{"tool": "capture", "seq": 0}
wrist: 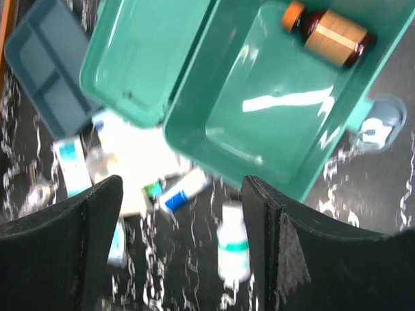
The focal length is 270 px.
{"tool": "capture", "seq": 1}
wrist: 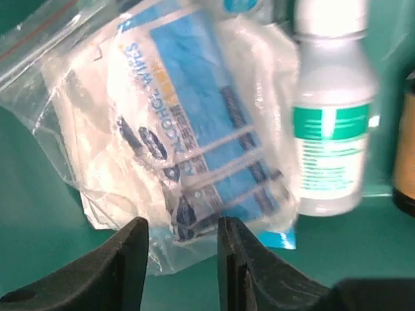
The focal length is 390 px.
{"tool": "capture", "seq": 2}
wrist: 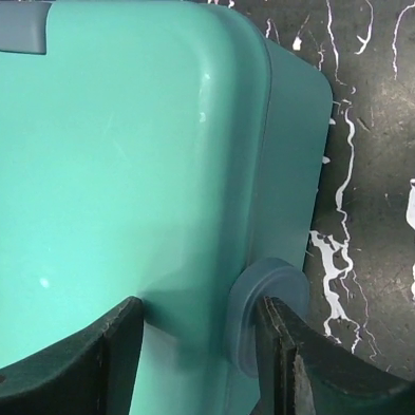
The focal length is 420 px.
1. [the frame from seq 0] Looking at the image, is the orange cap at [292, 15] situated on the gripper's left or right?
Confirmed: right.
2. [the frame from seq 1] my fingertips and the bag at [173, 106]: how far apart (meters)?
The gap is 0.044 m.
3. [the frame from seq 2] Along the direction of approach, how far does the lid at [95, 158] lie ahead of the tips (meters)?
I'd say 0.034 m.
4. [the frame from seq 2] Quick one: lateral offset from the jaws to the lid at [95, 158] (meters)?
Best guess: 0.034 m left.
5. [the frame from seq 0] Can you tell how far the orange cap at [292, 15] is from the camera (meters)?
The camera is 0.313 m from the orange cap at [292, 15].
